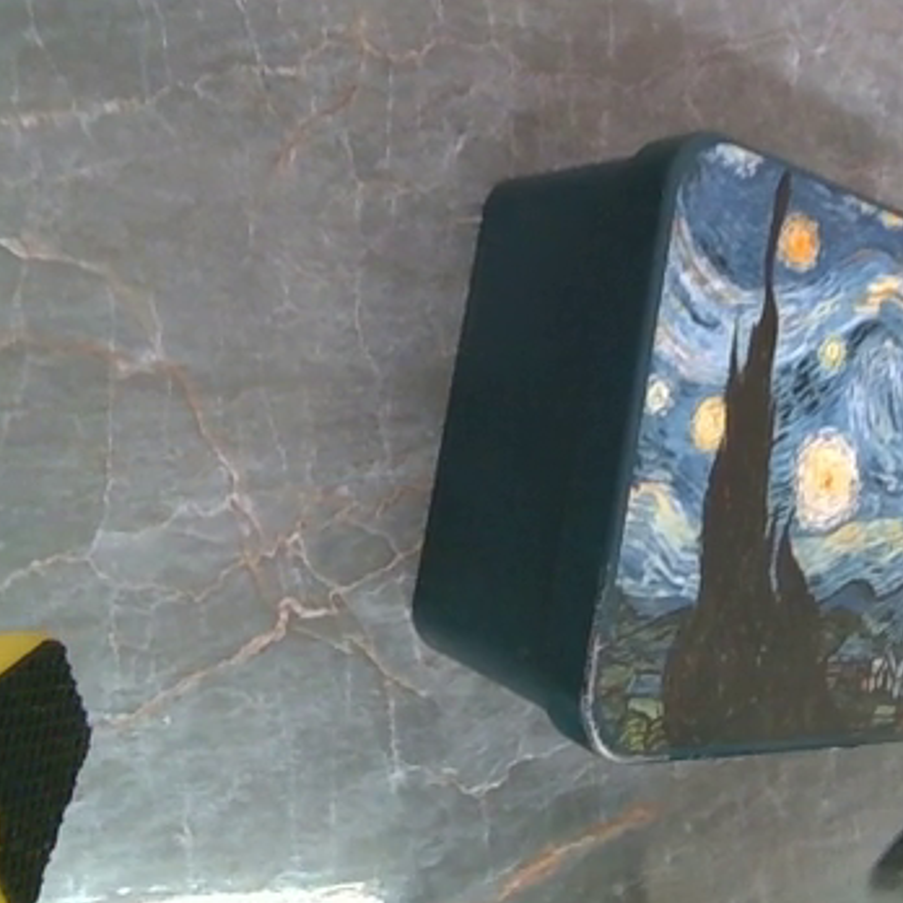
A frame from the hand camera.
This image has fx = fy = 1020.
Distance between end-effector fingertips and the dark box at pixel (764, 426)? No need to be exact. 134 mm, roughly.
